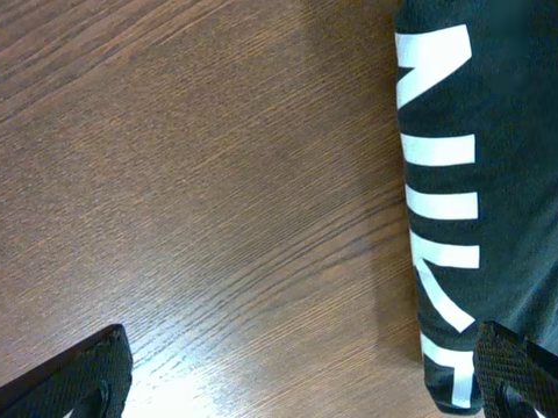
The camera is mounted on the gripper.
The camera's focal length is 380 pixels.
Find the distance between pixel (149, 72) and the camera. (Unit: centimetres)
I'd say 19.2 centimetres.
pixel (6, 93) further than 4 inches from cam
Yes.
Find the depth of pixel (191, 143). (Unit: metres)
Somewhere near 0.206 metres.
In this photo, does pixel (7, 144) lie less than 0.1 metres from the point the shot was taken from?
No.
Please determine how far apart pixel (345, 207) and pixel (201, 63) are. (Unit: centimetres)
Straight line: 11.2 centimetres.
